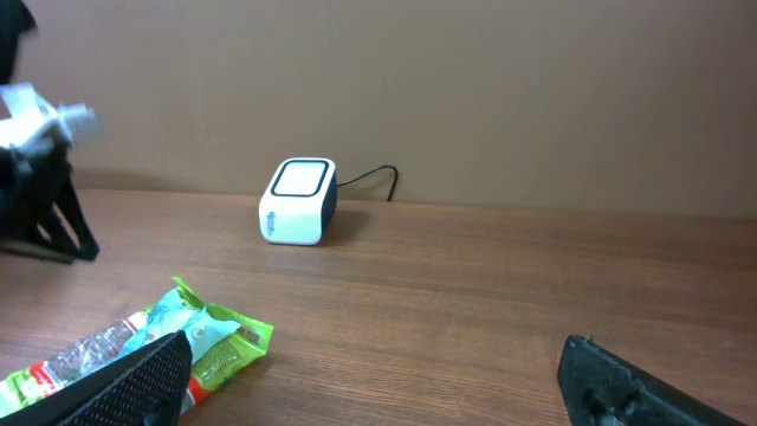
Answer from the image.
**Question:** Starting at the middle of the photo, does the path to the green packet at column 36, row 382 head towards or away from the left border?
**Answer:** Towards

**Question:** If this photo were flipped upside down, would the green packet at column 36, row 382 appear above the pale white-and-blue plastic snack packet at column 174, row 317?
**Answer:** Yes

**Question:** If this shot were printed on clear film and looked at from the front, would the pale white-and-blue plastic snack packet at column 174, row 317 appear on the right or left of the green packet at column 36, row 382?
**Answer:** Right

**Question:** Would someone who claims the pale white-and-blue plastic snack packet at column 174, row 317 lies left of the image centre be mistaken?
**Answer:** No

